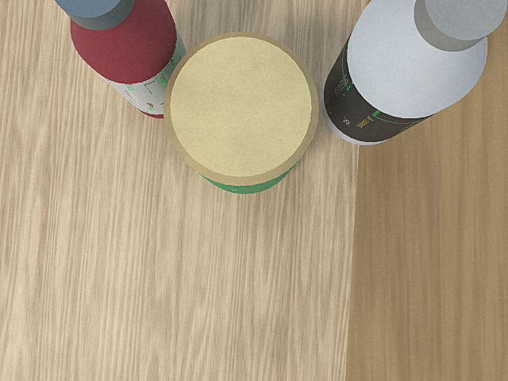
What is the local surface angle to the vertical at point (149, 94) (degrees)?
approximately 0°
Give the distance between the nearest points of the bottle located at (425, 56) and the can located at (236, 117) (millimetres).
approximately 20 millimeters
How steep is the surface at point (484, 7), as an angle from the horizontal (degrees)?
approximately 0°
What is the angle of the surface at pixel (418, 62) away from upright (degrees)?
approximately 29°
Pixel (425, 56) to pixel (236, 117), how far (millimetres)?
approximately 85 millimeters
